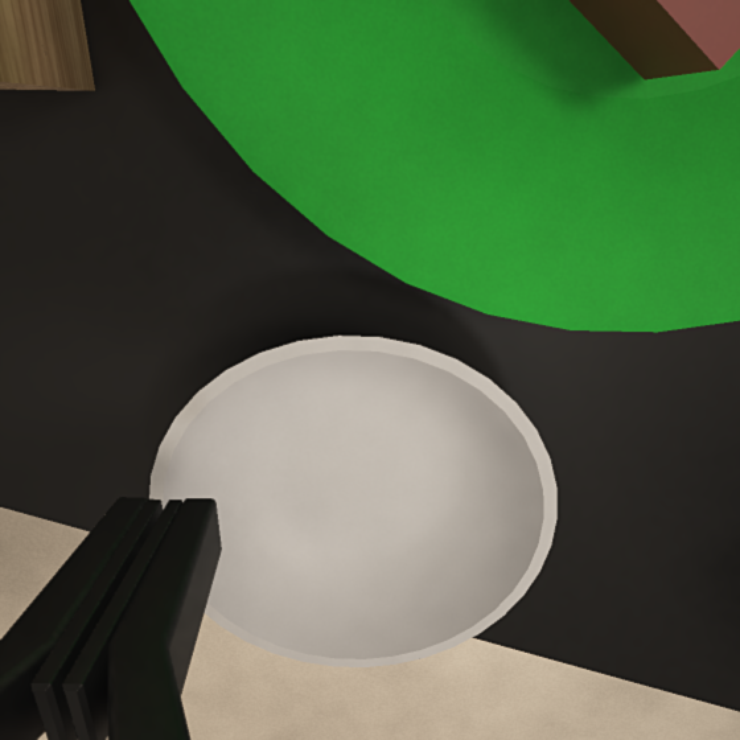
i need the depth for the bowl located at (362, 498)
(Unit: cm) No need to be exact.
15

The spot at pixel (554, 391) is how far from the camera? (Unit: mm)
144

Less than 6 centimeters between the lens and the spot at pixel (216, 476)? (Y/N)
N.

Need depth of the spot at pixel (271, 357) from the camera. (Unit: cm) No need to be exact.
11

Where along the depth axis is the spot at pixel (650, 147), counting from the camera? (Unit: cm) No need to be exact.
11

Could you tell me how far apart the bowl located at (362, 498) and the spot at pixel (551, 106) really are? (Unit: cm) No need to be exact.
10

